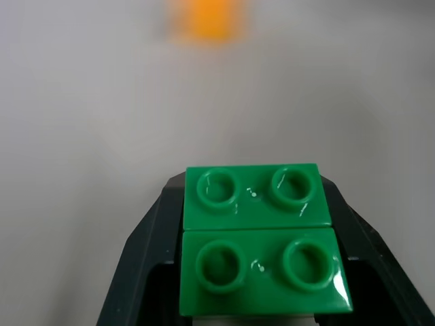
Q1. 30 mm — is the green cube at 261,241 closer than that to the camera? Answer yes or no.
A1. no

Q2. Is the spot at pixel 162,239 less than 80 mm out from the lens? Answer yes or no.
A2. yes

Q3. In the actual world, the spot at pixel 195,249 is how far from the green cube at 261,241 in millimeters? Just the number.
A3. 16

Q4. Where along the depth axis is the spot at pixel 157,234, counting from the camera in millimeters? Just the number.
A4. 68

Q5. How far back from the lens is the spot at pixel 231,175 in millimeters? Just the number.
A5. 69

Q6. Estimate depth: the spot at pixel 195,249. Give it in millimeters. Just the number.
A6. 63

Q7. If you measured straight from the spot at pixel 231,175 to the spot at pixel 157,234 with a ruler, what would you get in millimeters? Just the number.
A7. 24

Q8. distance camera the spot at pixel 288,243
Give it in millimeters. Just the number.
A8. 64

